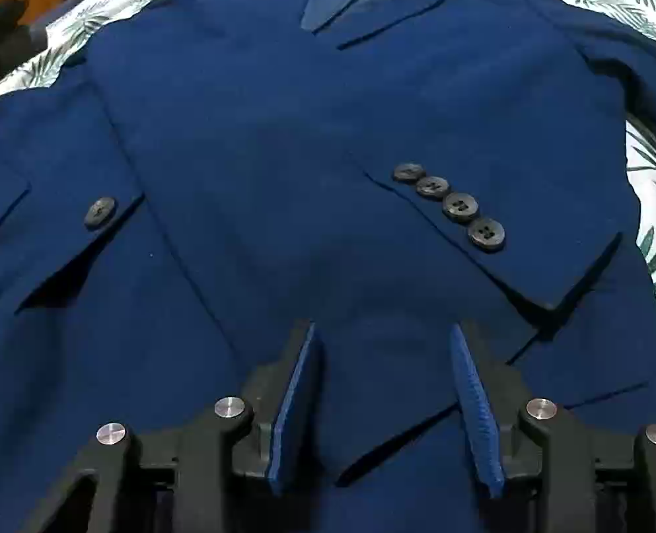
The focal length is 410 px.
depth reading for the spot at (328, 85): 21.6 cm
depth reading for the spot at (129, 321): 13.5 cm
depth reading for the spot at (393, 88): 21.1 cm
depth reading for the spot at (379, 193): 15.3 cm
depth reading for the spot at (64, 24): 50.5 cm
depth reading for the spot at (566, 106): 18.8 cm
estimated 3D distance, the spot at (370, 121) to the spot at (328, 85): 4.7 cm
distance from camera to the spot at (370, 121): 18.9 cm
